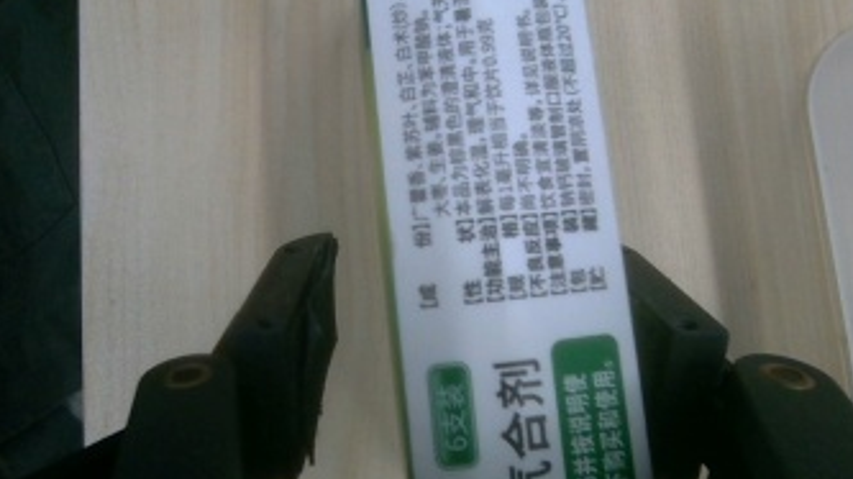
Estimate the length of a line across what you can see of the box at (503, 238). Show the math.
Real span ≈ 2.7 cm
Opposite edges: (390, 249), (617, 227)
Span in the image = √((617 − 390)² + (249 − 227)²) = 228 px
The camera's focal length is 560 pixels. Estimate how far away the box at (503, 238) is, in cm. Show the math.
Depth = focal length × real span / span in the image = 560 × 2.7 / 228 = 6.6 cm
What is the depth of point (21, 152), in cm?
23.1
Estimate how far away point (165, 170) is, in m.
0.16
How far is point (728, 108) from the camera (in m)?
0.17
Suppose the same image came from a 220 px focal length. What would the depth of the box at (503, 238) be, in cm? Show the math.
Depth = focal length × real span / span in the image = 220 × 2.7 / 228 = 2.6 cm
